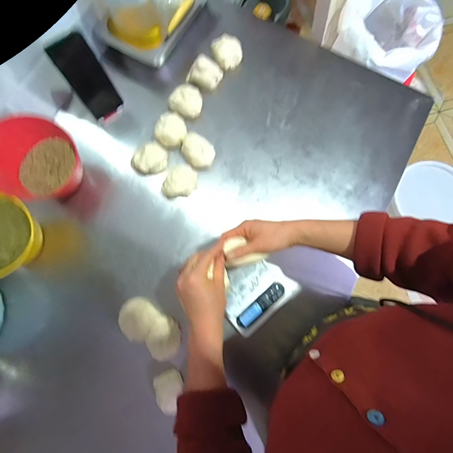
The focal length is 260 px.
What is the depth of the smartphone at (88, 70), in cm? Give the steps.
Edges: (60, 38), (113, 115)
Physical size across the view ≈ 19.3 cm
Size in the image = √((113 − 60)² + (115 − 38)²) = 93 px
Distance = focal length × physical size / size in the image = 260 × 19.3 / 93 = 54.0 cm
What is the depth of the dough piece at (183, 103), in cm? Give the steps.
Edges: (185, 83), (185, 118)
Physical size across the view ≈ 8.3 cm
Size in the image = 118 − 83 = 35 px
Distance = focal length × physical size / size in the image = 260 × 8.3 / 35 = 61.7 cm
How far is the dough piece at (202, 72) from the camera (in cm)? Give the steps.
Edges: (191, 65), (221, 80)
Physical size across the view ≈ 8.1 cm
Size in the image = √((221 − 191)² + (80 − 65)²) = 34 px
Distance = focal length × physical size / size in the image = 260 × 8.1 / 34 = 61.9 cm
